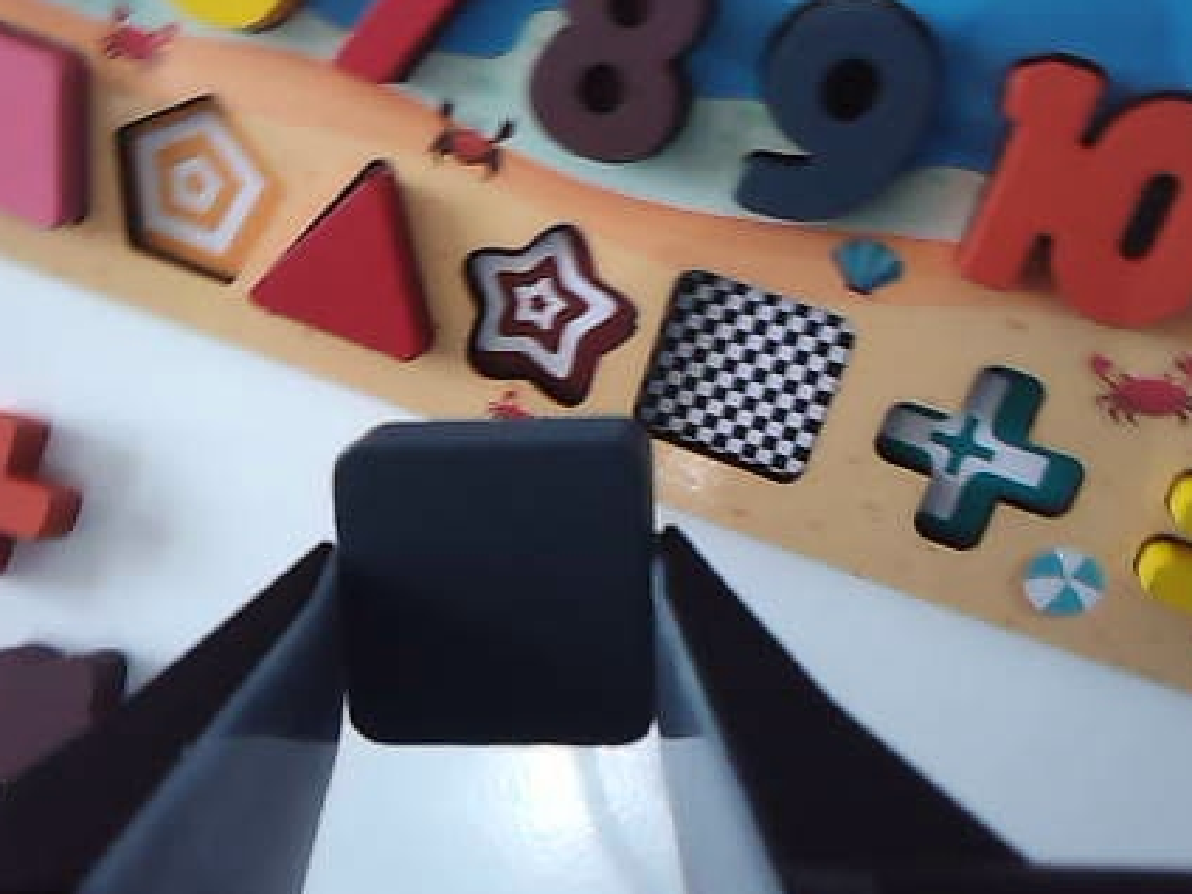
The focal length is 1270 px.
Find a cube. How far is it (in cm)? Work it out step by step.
Pixel: (496, 583)
Opposite edges: (496, 420), (496, 743)
Apparent span = 743 - 420 = 323 px
True span ≈ 3.2 cm
Depth = focal length × true span / apparent span = 1270 × 3.2 / 323 = 12.6 cm
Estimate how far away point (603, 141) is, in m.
0.22
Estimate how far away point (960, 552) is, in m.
0.24
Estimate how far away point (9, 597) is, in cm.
26.9
